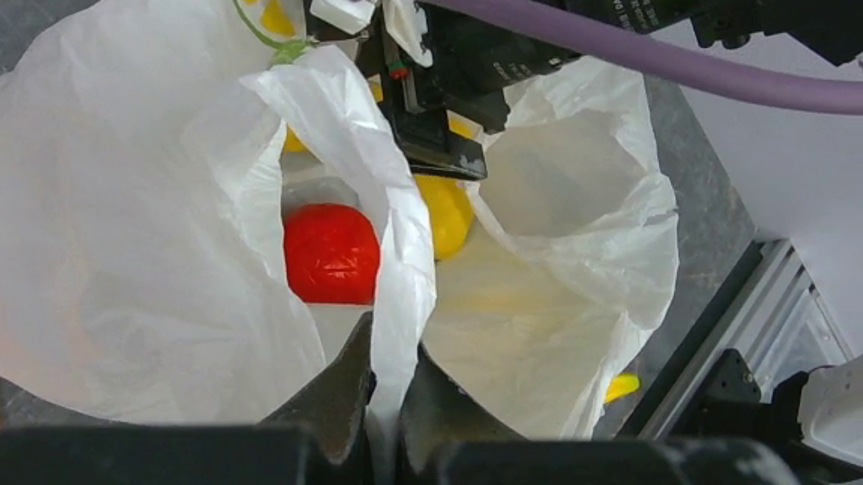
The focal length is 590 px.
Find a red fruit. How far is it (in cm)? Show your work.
Position in the image: (330, 247)
Endpoints: (331, 204), (331, 302)
Span in pixels = 302 − 204 = 98 px
Actual span ≈ 6.4 cm
Depth = focal length × actual span / span in pixels = 590 × 6.4 / 98 = 38.5 cm
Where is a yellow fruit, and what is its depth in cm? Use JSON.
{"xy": [451, 210], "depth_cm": 41.3}
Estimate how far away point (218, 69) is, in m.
0.226
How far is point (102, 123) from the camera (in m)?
0.229
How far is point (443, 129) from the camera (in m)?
0.285
